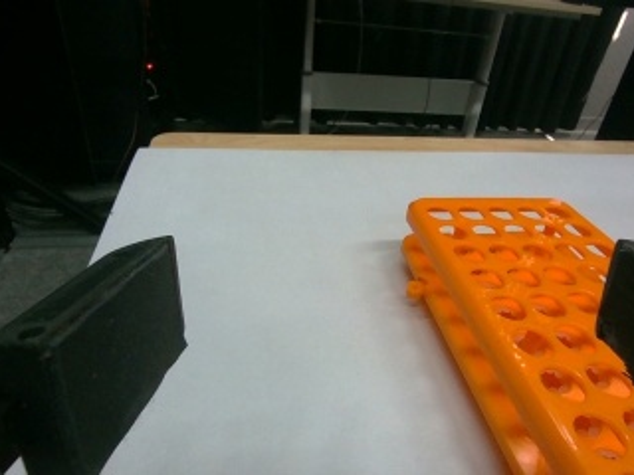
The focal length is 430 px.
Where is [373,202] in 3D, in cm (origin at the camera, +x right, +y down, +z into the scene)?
(5.1, -3.1, 38.4)

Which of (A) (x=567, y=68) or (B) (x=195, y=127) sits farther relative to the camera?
(A) (x=567, y=68)

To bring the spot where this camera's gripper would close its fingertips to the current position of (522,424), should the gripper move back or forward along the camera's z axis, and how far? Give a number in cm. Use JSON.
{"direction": "forward", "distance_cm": 6.7}

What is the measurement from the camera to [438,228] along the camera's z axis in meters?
0.262

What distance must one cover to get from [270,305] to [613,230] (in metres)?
0.320

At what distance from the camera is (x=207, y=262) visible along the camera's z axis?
0.299 m

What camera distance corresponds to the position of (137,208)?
350 mm

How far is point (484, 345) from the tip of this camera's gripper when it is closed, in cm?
10.8

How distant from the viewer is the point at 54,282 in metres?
1.232

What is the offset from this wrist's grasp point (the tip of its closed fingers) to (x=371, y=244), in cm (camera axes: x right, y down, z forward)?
(2.5, -0.2, 21.8)

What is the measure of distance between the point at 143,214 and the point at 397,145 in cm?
33.4

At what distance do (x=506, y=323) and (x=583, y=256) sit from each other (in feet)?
0.320

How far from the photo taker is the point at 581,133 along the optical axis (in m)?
2.527

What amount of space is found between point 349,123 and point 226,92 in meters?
0.767

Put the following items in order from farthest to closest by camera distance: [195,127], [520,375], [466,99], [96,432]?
[195,127] → [466,99] → [520,375] → [96,432]

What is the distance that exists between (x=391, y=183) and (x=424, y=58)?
193.2cm

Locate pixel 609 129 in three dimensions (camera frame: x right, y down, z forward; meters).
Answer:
(1.044, -0.386, 1.453)

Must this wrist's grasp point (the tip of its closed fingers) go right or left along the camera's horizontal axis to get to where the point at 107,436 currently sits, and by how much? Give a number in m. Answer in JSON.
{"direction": "left", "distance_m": 0.050}

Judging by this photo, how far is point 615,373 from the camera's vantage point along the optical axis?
17.9cm

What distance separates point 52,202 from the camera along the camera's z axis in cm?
132.2

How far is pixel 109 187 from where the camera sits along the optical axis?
1.470m

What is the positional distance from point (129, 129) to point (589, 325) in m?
1.449

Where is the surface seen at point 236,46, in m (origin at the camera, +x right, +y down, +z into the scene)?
(-0.294, -0.711, 1.622)

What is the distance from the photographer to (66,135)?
1.334 meters

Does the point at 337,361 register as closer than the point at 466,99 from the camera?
Yes

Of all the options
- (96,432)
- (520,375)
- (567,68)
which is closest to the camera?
(96,432)

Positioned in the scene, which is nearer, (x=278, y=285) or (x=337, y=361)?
(x=337, y=361)
